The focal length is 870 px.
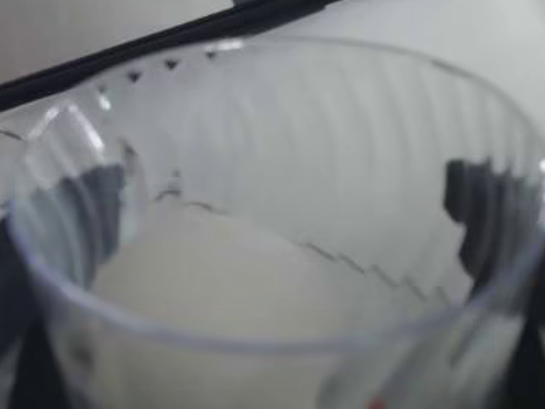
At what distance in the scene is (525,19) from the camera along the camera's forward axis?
75.0 centimetres

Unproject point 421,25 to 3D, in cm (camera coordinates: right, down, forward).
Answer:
(13.5, -16.2, 78.4)

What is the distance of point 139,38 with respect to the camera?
865 mm

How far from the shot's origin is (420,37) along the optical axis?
774 mm

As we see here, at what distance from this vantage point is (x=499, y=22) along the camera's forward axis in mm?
755

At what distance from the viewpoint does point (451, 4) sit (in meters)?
0.788

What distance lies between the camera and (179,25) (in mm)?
861

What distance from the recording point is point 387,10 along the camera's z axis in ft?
2.653

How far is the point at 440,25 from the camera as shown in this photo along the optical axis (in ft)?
2.547

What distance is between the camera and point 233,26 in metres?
0.842
